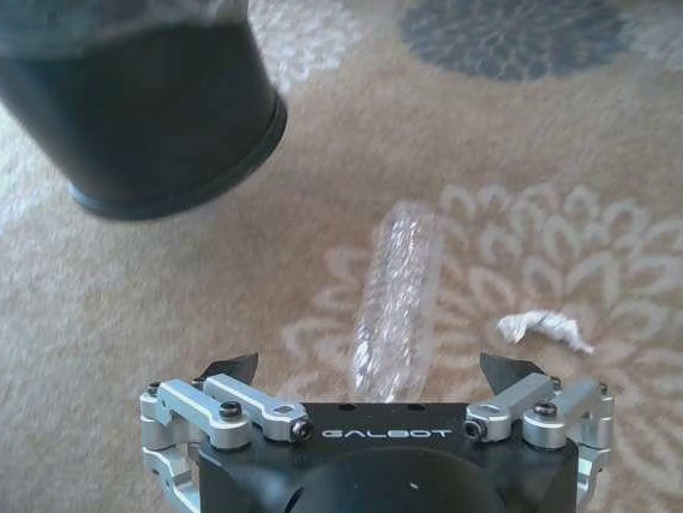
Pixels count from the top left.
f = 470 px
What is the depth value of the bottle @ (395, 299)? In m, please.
about 0.369 m
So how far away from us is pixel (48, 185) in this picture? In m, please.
about 0.605 m
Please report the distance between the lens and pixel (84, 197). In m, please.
about 0.431 m
